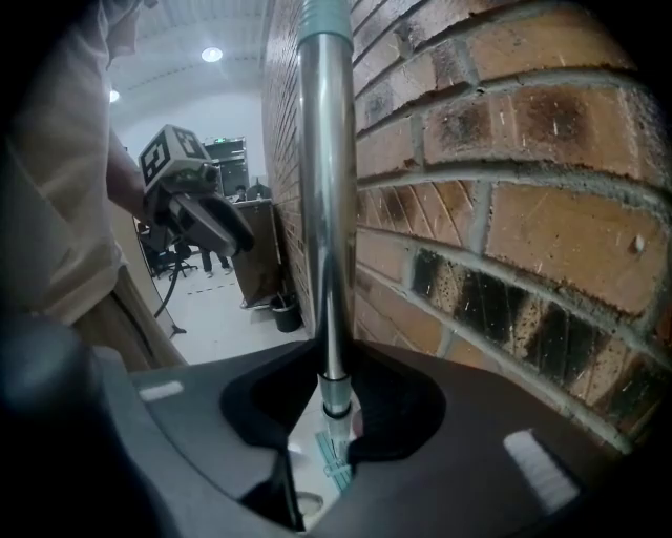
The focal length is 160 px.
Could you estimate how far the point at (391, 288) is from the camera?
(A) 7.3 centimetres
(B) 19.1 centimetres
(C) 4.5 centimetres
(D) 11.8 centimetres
(B)

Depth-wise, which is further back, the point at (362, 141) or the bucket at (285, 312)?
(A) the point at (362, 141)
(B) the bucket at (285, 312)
(B)

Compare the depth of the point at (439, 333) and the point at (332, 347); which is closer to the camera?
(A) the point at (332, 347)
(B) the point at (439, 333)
(A)

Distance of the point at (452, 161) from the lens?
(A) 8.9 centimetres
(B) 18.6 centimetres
(A)

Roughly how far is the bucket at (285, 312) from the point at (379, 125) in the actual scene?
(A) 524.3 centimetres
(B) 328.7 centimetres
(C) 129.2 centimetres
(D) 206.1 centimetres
(C)

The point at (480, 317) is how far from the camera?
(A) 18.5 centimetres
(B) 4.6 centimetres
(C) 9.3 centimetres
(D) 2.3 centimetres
(C)

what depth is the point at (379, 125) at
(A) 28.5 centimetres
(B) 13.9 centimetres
(B)

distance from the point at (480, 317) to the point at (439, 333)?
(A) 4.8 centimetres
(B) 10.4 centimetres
(A)

